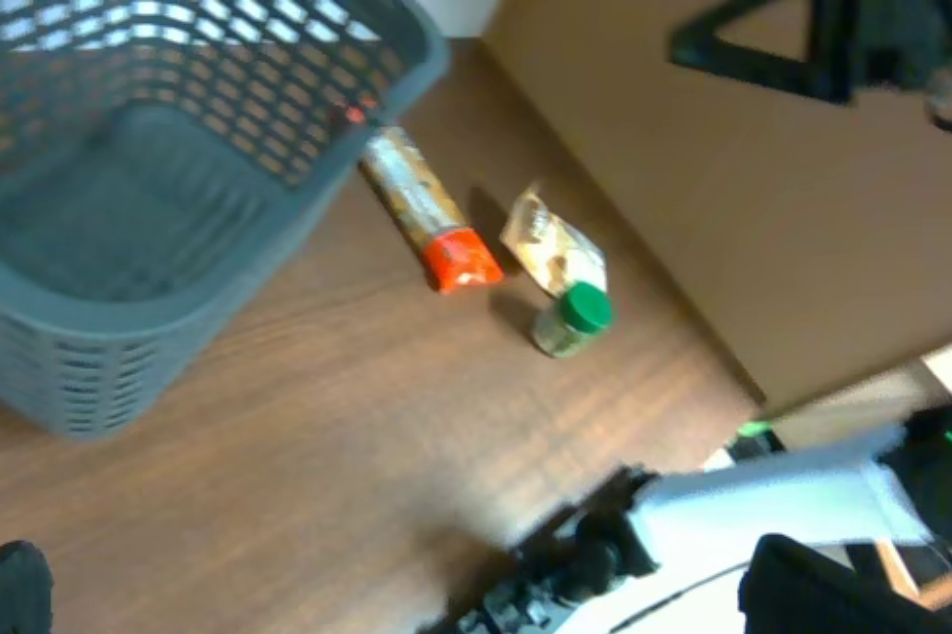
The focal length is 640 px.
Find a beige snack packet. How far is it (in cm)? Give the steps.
Location: (555, 252)
Opposite edges: (531, 275), (575, 231)
Size in the image = sqrt((575 - 531)^2 + (275 - 231)^2) = 62 px
Real size: about 8.4 cm
Distance = focal length * real size / size in the image = 640 * 8.4 / 62 = 86.7 cm
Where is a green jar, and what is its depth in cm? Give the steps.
Location: (576, 318)
Opposite edges: (541, 348), (604, 295)
Size in the image = sqrt((604 - 541)^2 + (348 - 295)^2) = 82 px
Real size: about 10.0 cm
Distance = focal length * real size / size in the image = 640 * 10.0 / 82 = 78.0 cm
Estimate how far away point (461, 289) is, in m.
0.799
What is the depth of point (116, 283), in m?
0.568
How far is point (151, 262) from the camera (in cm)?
59.5
